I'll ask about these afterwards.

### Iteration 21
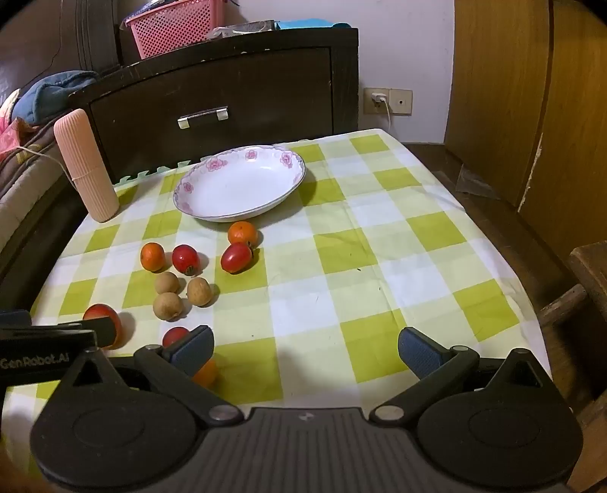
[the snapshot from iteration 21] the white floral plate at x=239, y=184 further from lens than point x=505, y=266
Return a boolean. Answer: true
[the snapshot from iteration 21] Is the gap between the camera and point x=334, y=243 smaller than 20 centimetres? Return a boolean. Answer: false

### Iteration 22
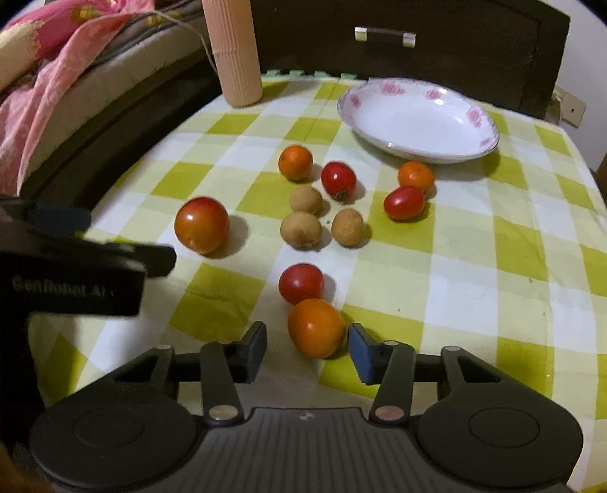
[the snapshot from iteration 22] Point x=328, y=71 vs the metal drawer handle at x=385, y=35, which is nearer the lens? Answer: the metal drawer handle at x=385, y=35

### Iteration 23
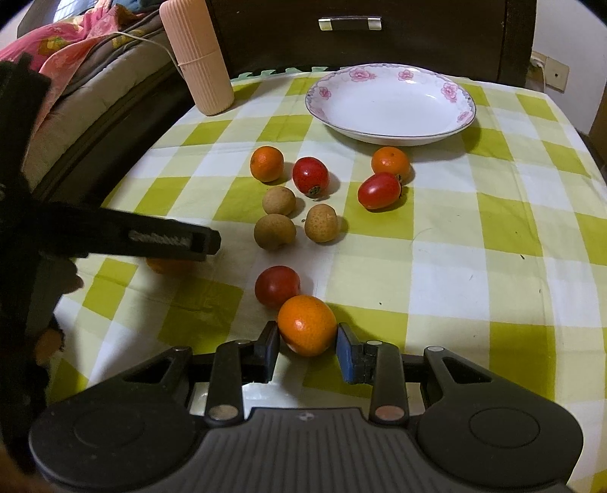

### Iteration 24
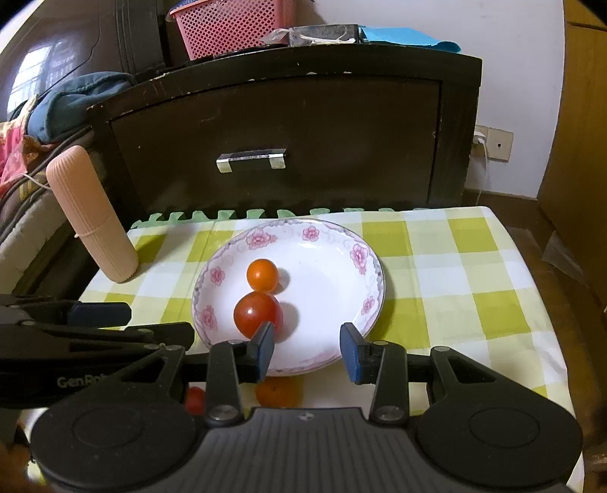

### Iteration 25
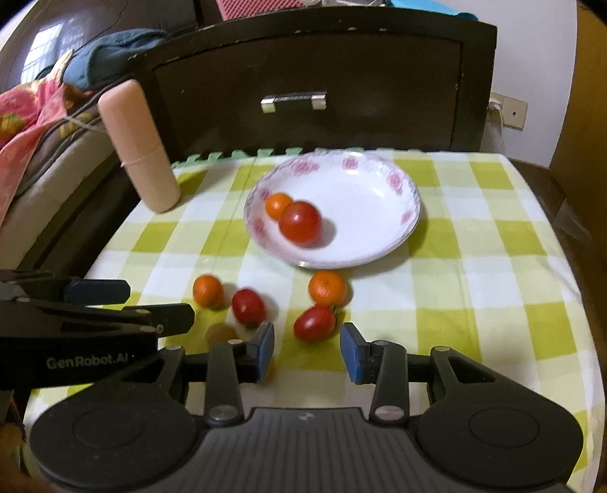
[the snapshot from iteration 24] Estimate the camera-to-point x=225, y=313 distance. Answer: 27.1 centimetres
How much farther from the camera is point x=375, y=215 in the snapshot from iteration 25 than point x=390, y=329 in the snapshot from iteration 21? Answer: 6.7 centimetres
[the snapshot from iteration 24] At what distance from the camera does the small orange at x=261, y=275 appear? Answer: 27.8 centimetres
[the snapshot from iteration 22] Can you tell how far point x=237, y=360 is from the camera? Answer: 9.3 centimetres
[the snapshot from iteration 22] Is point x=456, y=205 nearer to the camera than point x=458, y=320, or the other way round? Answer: point x=458, y=320
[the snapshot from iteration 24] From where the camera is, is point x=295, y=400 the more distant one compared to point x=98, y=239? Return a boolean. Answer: false
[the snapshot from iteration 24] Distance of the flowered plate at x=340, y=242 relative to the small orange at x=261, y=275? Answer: 9.2 centimetres
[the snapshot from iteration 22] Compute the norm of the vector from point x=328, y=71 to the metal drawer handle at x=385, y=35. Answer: 12.7 centimetres
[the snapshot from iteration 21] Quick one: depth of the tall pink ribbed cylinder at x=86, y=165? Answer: 30.4 centimetres
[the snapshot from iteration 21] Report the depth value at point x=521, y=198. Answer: 56.9 centimetres
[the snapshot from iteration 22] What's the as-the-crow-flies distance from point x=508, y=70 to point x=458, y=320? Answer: 39.1 centimetres
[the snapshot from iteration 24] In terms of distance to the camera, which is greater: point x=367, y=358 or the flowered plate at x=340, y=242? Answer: the flowered plate at x=340, y=242
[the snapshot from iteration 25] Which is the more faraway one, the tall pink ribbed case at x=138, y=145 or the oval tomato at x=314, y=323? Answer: the tall pink ribbed case
